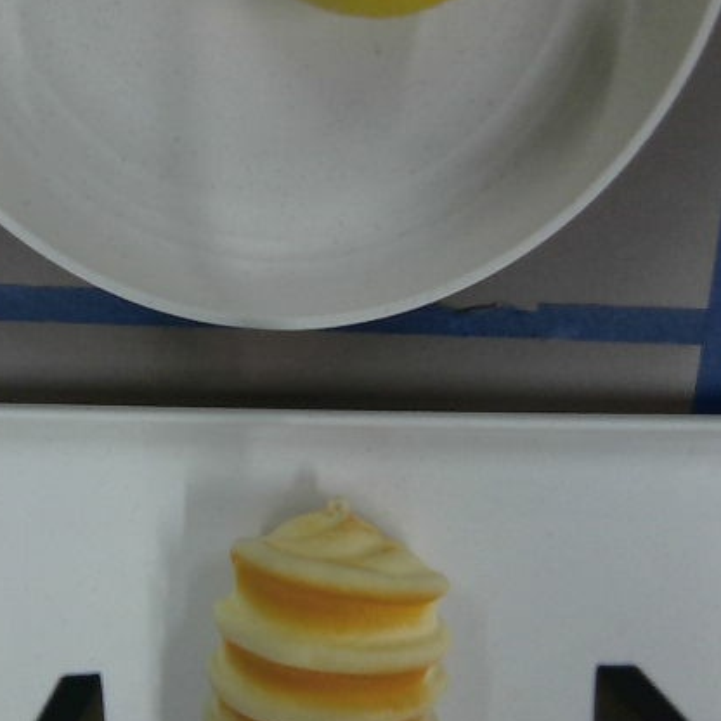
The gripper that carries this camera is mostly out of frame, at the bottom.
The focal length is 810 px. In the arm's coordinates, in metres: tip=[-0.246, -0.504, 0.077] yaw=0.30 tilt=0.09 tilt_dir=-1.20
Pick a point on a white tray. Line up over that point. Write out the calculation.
White tray: at (21, 548)
Going straight down, the gripper lands at: (331, 595)
Offset right in the picture ~ -0.089 m
Offset up in the picture ~ -0.001 m
Picture right, in the arm's axes = (cos(yaw), sin(yaw)) = (cos(0.30), sin(0.30)) = (0.955, 0.296)
Picture up, in the arm's axes = (-sin(yaw), cos(yaw)) = (-0.296, 0.955)
Move = offset right * picture right + offset up * picture up = -0.089 * (0.955, 0.296) + (-0.001) * (-0.296, 0.955) = (-0.085, -0.027) m
Goal = tip + move = (-0.246, -0.504) + (-0.085, -0.027) = (-0.331, -0.531) m
Length of the move = sqrt((-0.085)**2 + (-0.027)**2) = 0.089 m
Lined up to begin with (within 0.02 m)? 0.089 >= 0.02, so no
